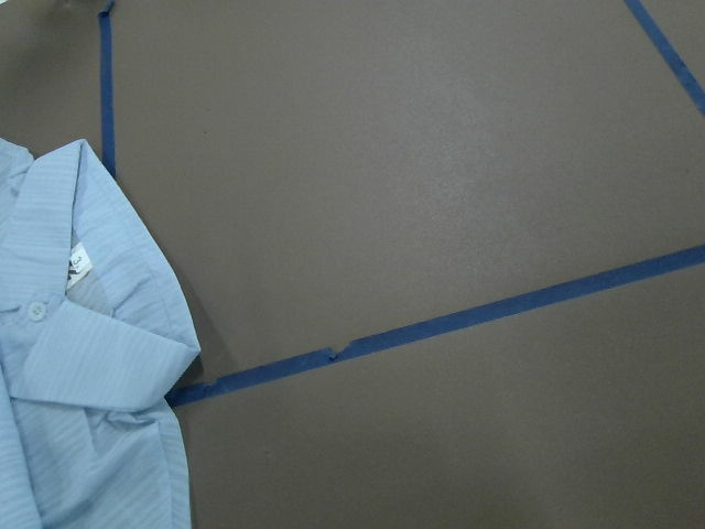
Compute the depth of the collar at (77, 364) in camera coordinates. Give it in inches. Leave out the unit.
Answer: 12
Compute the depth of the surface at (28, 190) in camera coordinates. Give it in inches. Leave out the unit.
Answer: 15
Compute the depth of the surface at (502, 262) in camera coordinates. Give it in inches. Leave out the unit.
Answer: 12
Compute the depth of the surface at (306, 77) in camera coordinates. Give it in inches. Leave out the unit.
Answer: 15
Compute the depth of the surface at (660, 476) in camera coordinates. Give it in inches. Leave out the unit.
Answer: 10
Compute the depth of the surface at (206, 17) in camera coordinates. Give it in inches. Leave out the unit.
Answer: 17
